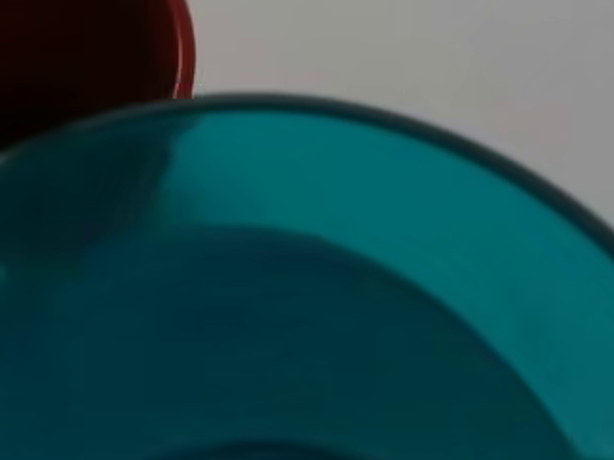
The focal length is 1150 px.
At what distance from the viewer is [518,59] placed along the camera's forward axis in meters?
0.35

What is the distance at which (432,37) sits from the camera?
35.0cm

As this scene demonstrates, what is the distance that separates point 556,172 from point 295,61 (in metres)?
0.08

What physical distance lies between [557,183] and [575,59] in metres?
0.04

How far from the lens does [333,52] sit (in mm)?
341

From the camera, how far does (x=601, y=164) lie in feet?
1.16

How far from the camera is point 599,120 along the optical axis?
0.36 meters

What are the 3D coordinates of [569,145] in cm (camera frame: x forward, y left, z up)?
(35.2, -7.7, 2.5)

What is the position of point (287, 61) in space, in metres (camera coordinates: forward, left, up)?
(0.337, 0.005, 0.049)

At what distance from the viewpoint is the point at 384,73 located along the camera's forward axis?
1.126 feet

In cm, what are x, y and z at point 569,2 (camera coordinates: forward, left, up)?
(36.3, -8.0, 7.0)

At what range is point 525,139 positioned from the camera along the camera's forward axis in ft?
1.14

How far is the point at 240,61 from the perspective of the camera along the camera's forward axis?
13.14 inches

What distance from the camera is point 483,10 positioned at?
35.6 centimetres
